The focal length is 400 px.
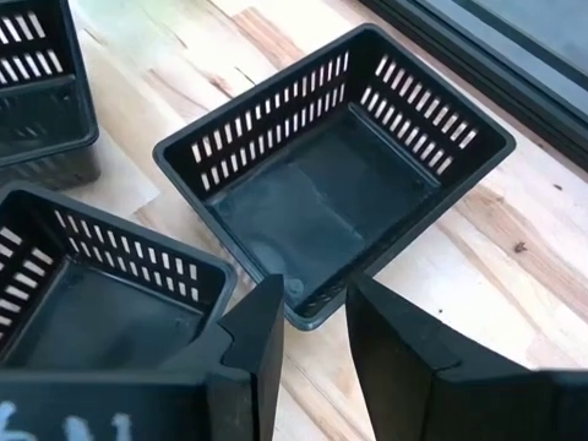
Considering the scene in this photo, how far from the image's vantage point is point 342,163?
0.273m

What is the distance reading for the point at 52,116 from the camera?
0.263 meters

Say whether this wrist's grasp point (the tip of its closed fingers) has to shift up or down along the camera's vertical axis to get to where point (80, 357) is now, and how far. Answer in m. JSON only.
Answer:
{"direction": "down", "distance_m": 0.053}

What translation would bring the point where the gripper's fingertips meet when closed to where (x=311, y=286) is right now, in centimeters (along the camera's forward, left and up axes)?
(12.6, -0.4, -1.9)

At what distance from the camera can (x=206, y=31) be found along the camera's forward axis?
311 millimetres

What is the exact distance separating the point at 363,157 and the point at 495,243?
0.103m

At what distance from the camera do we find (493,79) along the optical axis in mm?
304

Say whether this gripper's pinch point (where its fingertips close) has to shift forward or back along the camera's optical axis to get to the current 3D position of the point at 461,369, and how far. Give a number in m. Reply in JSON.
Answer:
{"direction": "back", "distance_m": 0.051}

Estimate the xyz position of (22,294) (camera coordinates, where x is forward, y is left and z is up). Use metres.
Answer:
(0.204, 0.145, -0.040)

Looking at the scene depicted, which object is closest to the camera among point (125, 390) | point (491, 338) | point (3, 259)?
point (125, 390)

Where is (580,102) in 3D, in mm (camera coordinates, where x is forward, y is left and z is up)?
(1493, -1053, 436)

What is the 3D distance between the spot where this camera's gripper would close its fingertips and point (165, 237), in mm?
97

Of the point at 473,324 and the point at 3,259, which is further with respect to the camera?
the point at 473,324

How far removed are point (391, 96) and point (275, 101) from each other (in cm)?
8.3

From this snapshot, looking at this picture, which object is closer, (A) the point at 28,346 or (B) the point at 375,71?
(A) the point at 28,346

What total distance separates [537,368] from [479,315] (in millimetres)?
41

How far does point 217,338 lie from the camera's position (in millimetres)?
67

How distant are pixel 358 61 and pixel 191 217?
0.149 metres

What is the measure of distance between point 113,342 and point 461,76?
31.0 centimetres

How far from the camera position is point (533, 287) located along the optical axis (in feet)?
0.827

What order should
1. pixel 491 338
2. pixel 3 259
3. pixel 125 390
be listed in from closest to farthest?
pixel 125 390, pixel 3 259, pixel 491 338

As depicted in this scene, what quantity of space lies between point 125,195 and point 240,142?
81mm

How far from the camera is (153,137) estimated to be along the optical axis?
267 mm

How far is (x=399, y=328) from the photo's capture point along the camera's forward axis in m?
0.072

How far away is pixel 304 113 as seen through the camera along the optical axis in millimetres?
264

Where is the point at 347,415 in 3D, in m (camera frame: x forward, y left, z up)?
(0.208, -0.028, -0.103)

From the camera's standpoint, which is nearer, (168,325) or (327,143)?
(168,325)
